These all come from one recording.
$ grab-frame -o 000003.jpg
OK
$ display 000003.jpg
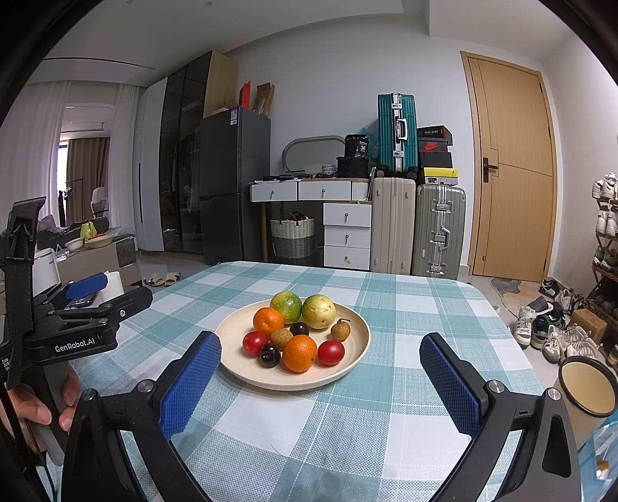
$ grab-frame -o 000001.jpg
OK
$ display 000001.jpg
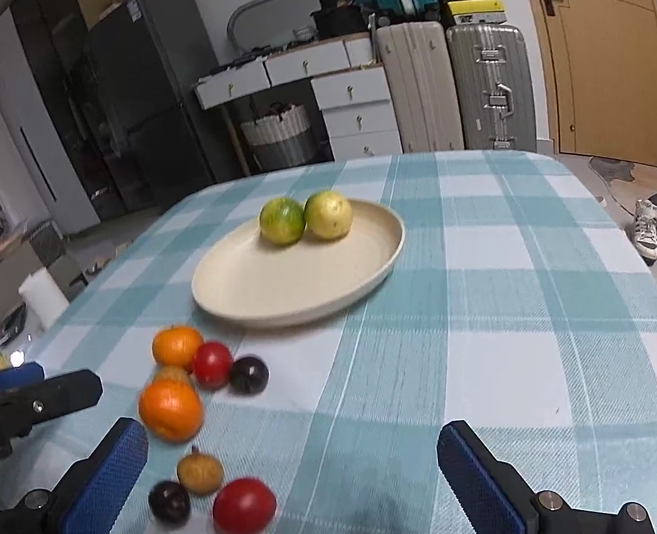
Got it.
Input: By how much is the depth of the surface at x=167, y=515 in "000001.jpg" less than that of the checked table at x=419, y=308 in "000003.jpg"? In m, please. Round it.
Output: 0.2 m
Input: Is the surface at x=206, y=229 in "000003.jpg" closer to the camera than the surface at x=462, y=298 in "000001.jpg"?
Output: no
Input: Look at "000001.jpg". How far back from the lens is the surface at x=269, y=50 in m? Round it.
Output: 1.6 m
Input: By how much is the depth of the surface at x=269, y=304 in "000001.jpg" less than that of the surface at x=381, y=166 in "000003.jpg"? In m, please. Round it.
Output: 1.3 m
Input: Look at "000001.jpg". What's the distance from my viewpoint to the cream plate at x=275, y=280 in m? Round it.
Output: 0.3 m
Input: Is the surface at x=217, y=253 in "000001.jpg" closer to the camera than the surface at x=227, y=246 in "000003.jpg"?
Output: yes
